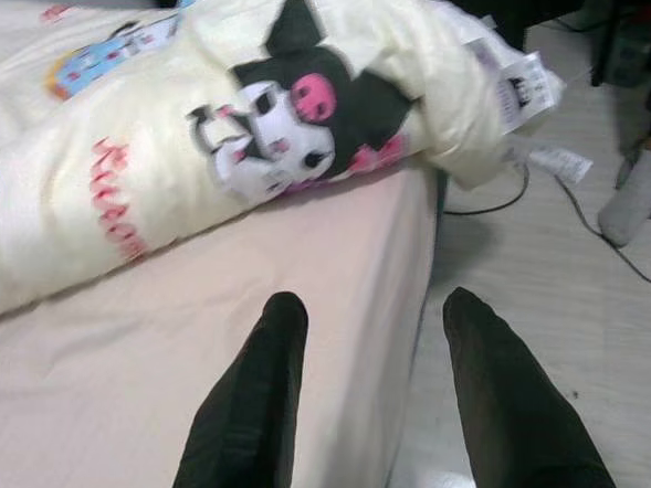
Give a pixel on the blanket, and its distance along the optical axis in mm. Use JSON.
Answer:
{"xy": [238, 119], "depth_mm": 380}

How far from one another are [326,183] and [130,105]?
0.645 ft

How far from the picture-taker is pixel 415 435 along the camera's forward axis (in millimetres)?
731

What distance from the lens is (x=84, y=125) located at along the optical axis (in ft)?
1.353

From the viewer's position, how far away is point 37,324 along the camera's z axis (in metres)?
0.421

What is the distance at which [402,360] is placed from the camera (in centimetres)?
40.1

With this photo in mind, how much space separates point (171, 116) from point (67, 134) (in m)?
0.100

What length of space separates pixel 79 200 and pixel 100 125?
77mm

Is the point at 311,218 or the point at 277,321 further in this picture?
the point at 311,218

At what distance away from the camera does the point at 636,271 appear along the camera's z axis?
2.653 ft

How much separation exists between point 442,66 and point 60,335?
416mm

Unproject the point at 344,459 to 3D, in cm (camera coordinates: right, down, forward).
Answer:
(1.4, 16.0, 32.9)

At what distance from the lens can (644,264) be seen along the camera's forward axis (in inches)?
31.98

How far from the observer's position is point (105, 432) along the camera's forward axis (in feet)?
1.179

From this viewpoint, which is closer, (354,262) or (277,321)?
(277,321)

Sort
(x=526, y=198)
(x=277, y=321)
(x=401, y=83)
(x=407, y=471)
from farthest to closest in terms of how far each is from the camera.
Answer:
(x=526, y=198), (x=407, y=471), (x=401, y=83), (x=277, y=321)

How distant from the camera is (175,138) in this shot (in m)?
0.386

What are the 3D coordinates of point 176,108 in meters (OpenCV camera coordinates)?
(-0.132, -0.120, 0.399)
